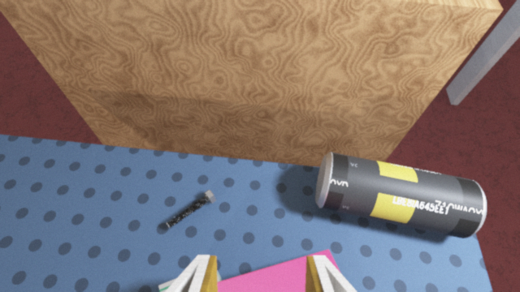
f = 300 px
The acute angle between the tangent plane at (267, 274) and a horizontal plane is 32 deg.
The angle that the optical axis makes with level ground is 57 deg.
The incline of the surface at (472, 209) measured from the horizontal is 28 deg.
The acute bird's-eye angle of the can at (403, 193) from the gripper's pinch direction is 12 deg.
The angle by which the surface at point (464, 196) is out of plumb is 83 deg.
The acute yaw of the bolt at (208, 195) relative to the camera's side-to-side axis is 39 deg.
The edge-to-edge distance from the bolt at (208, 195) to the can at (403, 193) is 95 millimetres.
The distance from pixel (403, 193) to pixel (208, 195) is 171 millimetres.
